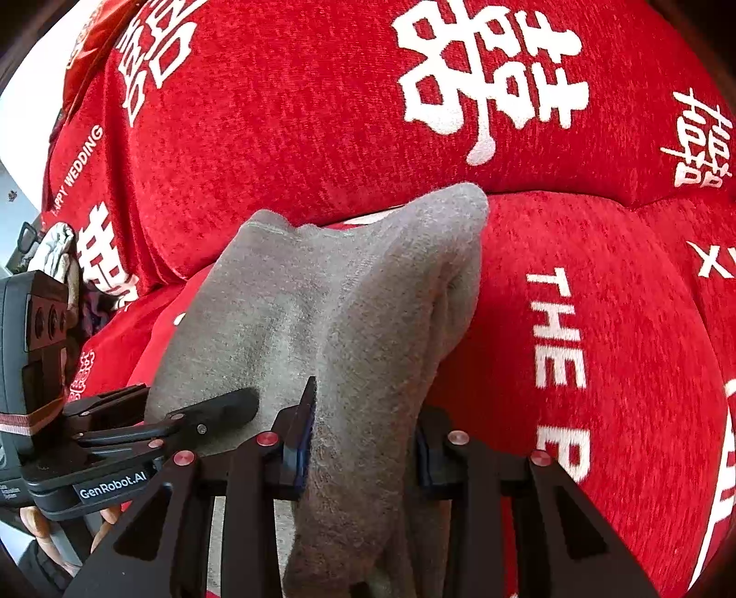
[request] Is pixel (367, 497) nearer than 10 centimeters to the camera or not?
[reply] yes
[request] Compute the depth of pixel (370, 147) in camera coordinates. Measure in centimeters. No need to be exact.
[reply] Roughly 23 centimeters from the viewpoint.
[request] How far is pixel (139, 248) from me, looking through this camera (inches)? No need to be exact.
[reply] Close to 17 inches.
